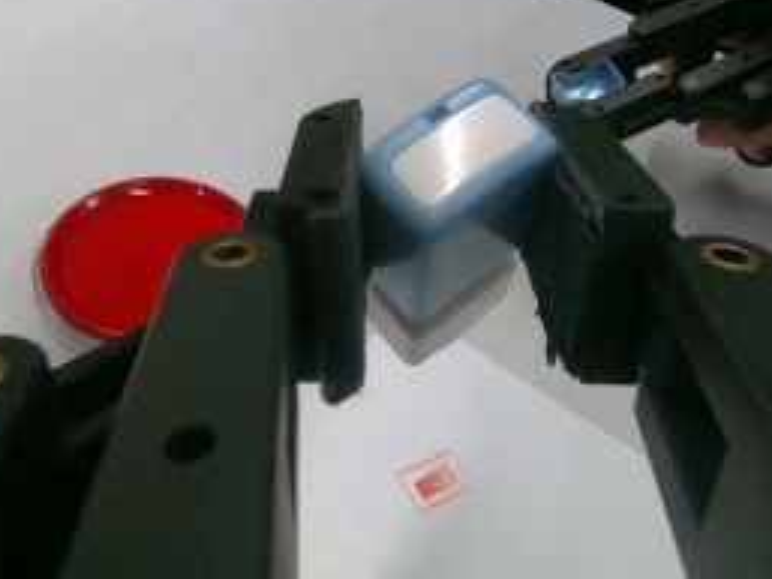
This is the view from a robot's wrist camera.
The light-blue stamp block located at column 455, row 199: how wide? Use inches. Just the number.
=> 1.3
